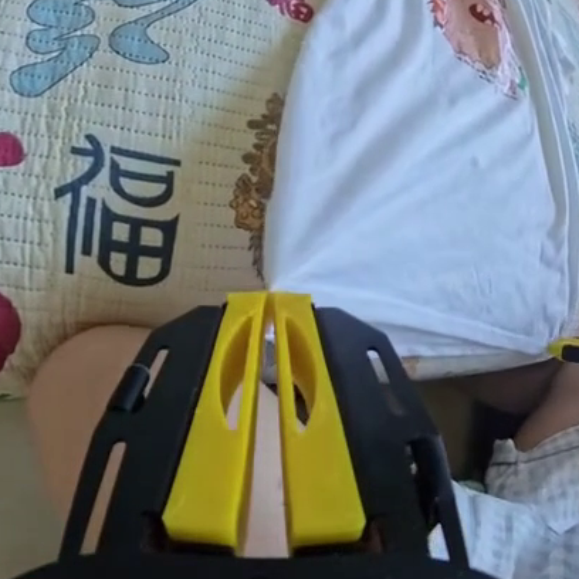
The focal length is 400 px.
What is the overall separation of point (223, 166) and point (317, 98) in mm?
149

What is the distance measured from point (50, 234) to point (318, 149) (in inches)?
11.42

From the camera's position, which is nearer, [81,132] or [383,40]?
[81,132]

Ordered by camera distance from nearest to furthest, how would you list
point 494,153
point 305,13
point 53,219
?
point 53,219
point 305,13
point 494,153

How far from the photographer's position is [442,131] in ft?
1.780

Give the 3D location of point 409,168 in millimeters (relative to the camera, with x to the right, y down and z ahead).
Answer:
(161, -161, 505)

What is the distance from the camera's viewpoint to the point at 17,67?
280 mm

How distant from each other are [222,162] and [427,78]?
0.369 metres

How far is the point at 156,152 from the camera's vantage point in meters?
0.346

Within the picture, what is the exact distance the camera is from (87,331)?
335 millimetres

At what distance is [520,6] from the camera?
704 millimetres

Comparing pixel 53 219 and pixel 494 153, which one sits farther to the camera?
pixel 494 153

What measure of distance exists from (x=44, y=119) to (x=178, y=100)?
5.07 inches

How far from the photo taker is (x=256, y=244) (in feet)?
1.310

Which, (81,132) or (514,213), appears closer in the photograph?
(81,132)

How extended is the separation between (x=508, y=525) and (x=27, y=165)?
0.706m

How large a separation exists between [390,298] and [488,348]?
0.264 metres

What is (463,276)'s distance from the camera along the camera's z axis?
0.564 m

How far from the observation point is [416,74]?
0.521 meters

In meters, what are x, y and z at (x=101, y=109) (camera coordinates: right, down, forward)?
(-0.172, -0.165, 0.320)

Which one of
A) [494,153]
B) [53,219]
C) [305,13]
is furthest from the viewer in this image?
[494,153]

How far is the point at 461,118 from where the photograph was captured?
0.567m

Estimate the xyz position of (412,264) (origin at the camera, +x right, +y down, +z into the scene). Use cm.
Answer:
(16.1, -3.2, 51.0)
